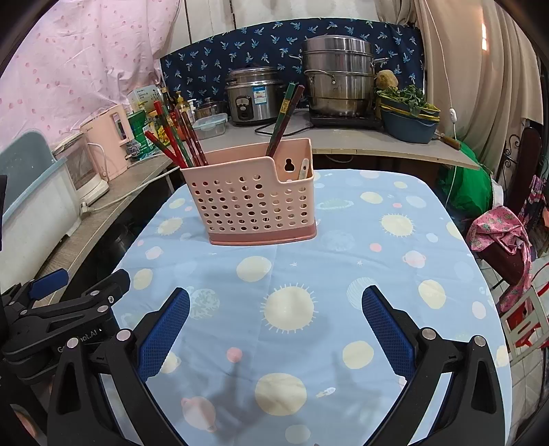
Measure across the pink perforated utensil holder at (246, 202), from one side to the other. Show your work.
Physical size ≈ 16.0 cm
Edges: (244, 145), (257, 244)
Apparent size = √((257 − 244)² + (244 − 145)²) = 100 px
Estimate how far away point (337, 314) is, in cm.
23.6
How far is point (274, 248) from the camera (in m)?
0.34
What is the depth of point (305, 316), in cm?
24.1
